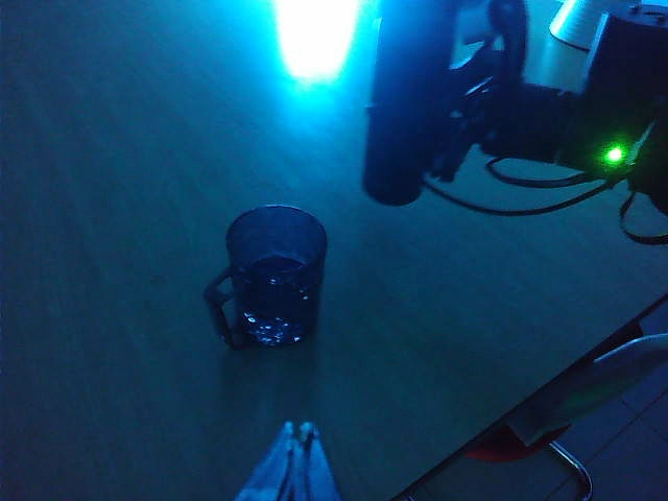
distance camera the black thermos cup near (402, 104) -> About 36.5cm.
which one closer to camera, pixel (260, 304) or pixel (607, 415)? -> Pixel (260, 304).
Estimate the distance from the camera to pixel (21, 359). -> About 38.6cm.
Estimate the distance that separates the black thermos cup near (402, 104) and pixel (315, 392). -> About 23.8cm.
